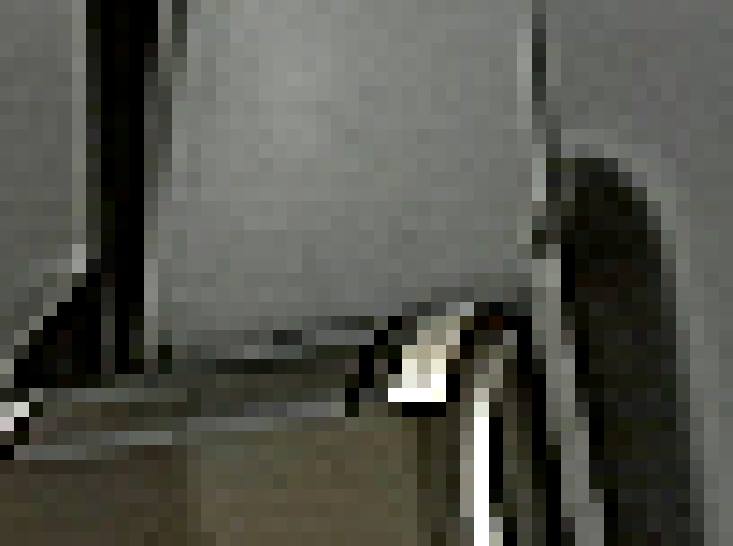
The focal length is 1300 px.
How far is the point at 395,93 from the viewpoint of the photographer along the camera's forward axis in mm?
512

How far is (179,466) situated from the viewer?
280 millimetres

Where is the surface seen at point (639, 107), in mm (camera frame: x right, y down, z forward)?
(92, -56, 432)

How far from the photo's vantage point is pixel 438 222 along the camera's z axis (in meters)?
0.492

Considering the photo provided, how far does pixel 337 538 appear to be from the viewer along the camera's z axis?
316mm

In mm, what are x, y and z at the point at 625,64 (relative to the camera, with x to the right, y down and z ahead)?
(88, -72, 436)

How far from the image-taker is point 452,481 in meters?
0.349

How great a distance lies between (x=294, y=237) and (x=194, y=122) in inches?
2.87

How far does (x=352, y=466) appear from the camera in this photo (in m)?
0.326

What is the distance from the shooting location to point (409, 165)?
0.504 metres

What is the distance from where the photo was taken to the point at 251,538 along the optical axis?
293mm

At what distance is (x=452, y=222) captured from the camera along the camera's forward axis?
19.27 inches

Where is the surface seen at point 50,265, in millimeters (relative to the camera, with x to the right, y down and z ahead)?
(-118, -4, 542)
